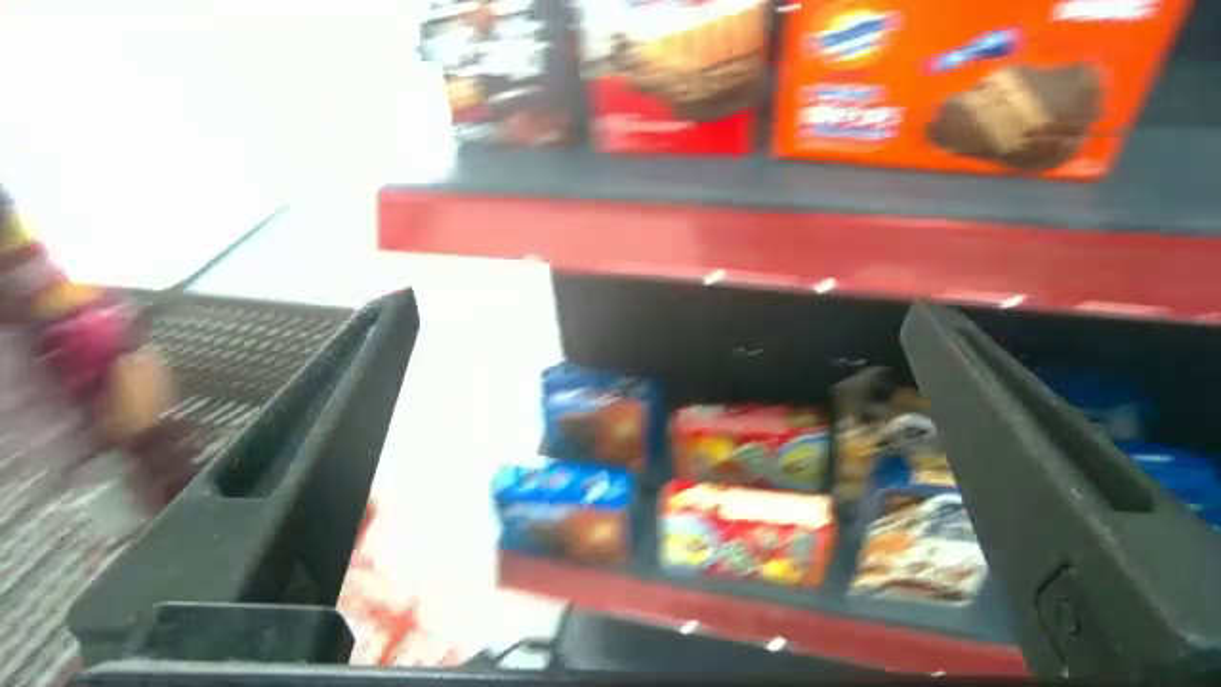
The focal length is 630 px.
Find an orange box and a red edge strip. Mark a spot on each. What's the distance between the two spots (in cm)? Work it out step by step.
Orange box: pixel (977, 86), depth ~ 33.4 cm
Red edge strip: pixel (1006, 266), depth ~ 32.0 cm
Offset across the image ~ 9.9 cm
Depth offset = 33.4 - 32.0 = 1.4 cm
Total distance = sqrt(offset across the image**2 + depth offset**2) = sqrt(9.9**2 + 1.4**2) = 10.0 cm
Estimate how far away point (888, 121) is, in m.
0.354
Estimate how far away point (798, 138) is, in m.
0.369
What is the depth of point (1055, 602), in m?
0.082
